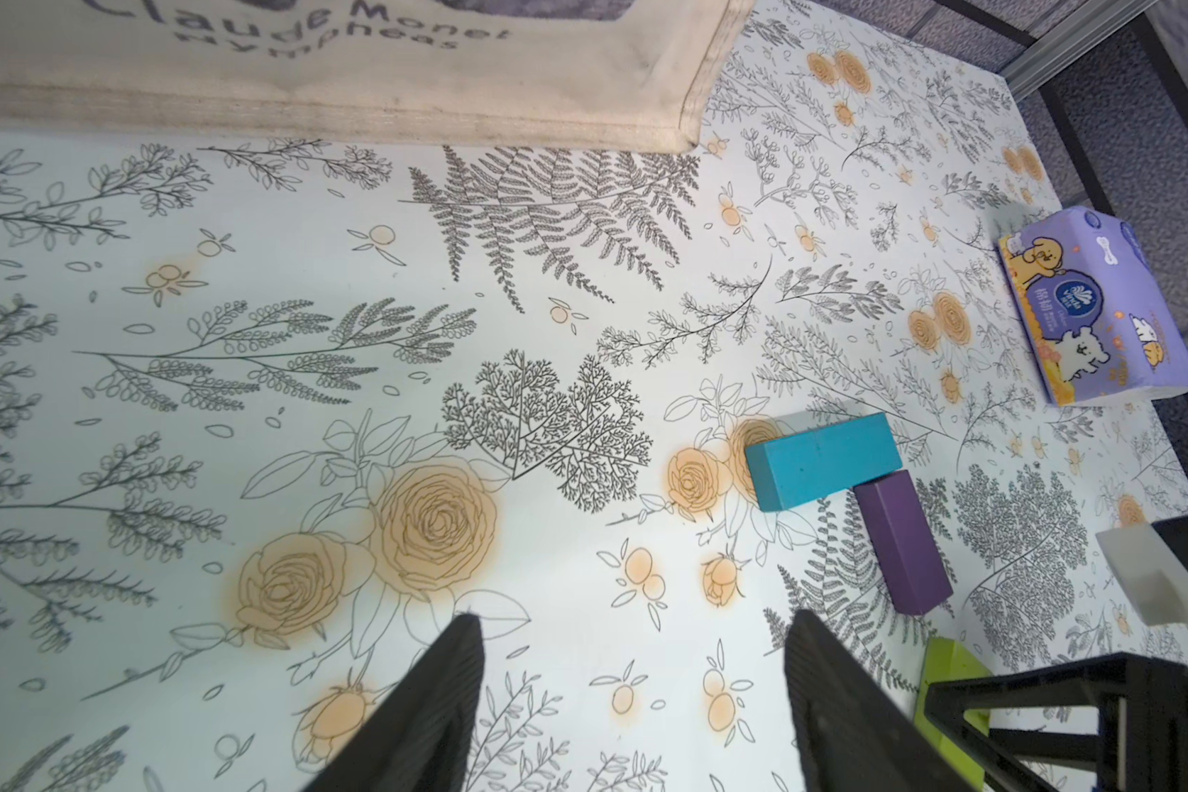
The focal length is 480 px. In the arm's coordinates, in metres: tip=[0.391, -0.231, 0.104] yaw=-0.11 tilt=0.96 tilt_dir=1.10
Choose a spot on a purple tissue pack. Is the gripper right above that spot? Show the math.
Purple tissue pack: pixel (1105, 338)
Spot straight below the gripper: (518, 613)
Offset right in the picture: about 0.391 m
Offset up in the picture: about 0.155 m
Picture right, in the arm's axes = (cos(yaw), sin(yaw)) = (cos(-0.11), sin(-0.11)) = (0.994, -0.110)
Picture up, in the arm's axes = (-sin(yaw), cos(yaw)) = (0.110, 0.994)
Move = offset right * picture right + offset up * picture up = 0.391 * (0.994, -0.110) + 0.155 * (0.110, 0.994) = (0.406, 0.111) m
New position = tip + move = (0.391, -0.231) + (0.406, 0.111) = (0.797, -0.120) m
Distance to move = sqrt(0.406^2 + 0.111^2) = 0.421 m
Lined up (within 0.02 m)? 0.421 >= 0.02, so no
